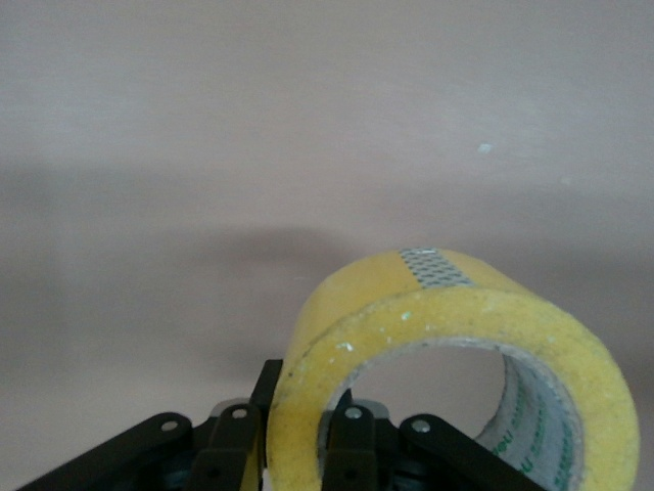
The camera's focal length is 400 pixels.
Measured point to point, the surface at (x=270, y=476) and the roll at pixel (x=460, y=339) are 0.07 m apart.
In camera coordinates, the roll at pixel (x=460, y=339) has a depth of 0.11 m.
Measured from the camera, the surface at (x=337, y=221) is 0.28 m away.
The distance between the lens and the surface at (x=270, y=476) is 0.12 m.
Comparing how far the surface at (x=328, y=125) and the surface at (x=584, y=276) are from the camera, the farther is the surface at (x=584, y=276).
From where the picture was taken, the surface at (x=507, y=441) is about 0.16 m away.
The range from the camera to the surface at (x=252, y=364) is 0.30 m.
